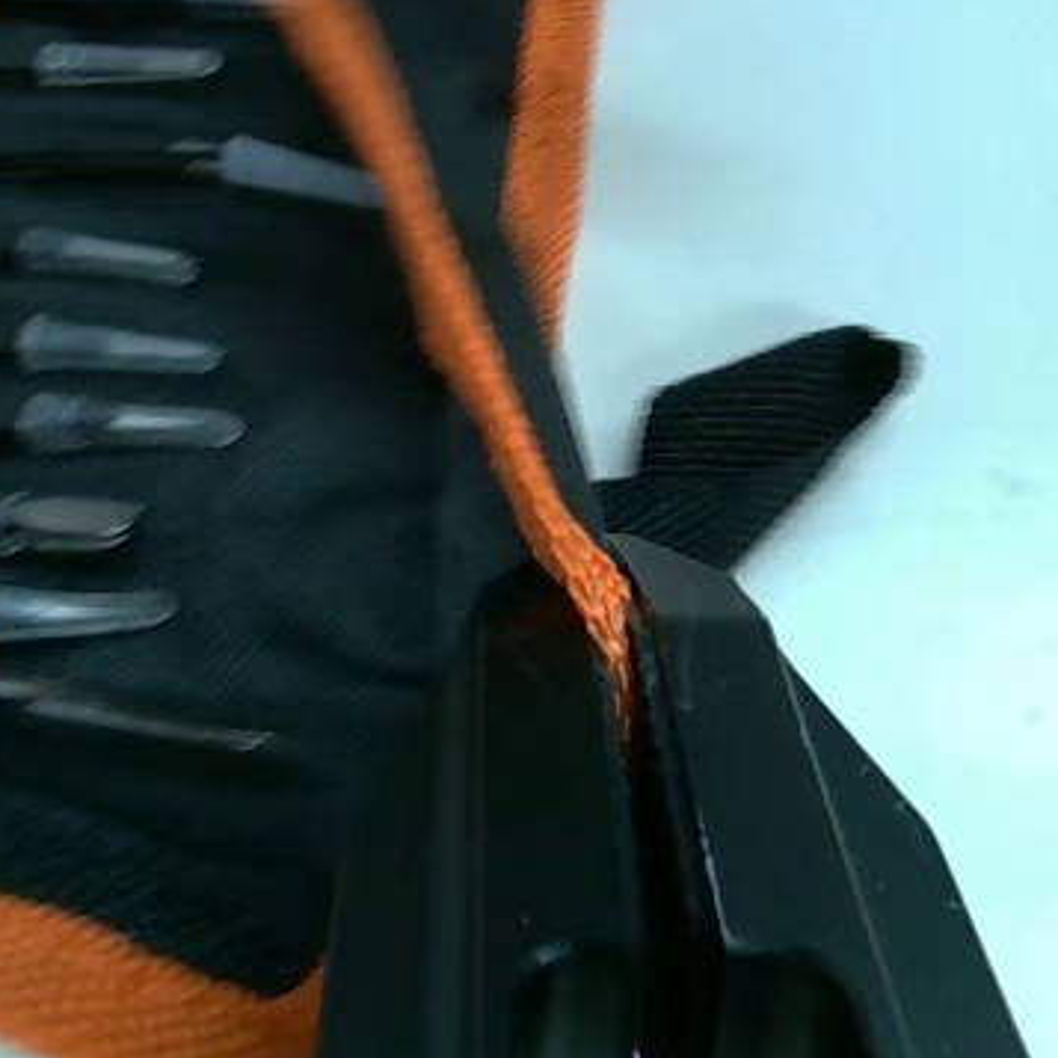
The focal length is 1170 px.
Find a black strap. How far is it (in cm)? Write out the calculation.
Position in the image: (763, 419)
Endpoints: (693, 378), (812, 486)
Apparent size = √((812 - 693)² + (486 - 378)²) = 161 px
Actual size ≈ 1.8 cm
Depth = focal length × actual size / apparent size = 1170 × 1.8 / 161 = 13.1 cm
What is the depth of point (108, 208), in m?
0.157
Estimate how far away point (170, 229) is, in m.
0.154
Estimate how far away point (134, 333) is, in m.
0.147
